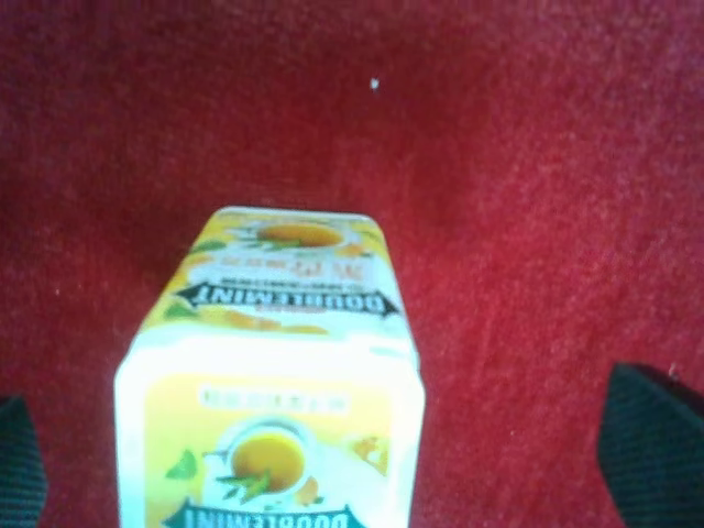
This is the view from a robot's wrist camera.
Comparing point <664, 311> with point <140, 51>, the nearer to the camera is point <140, 51>.
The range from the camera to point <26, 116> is 16 centimeters.
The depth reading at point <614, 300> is 18 centimeters.
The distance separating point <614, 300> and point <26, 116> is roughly 15 centimeters.
